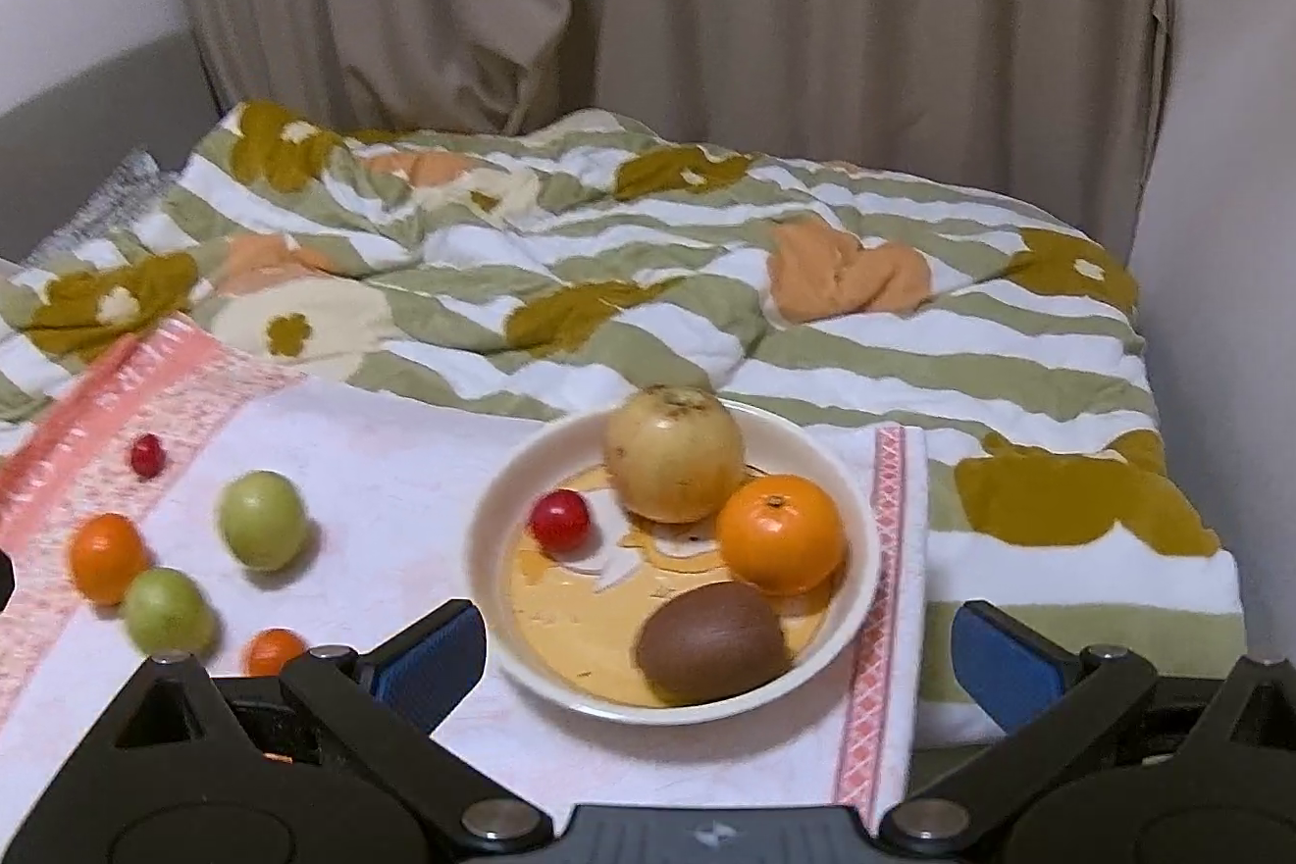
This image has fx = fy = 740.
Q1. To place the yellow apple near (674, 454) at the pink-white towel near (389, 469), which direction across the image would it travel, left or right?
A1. left

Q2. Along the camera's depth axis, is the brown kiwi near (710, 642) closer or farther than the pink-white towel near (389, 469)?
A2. closer

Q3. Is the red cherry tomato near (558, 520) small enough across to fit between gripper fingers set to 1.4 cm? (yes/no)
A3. no

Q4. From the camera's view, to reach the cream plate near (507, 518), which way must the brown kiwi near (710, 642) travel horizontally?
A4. left

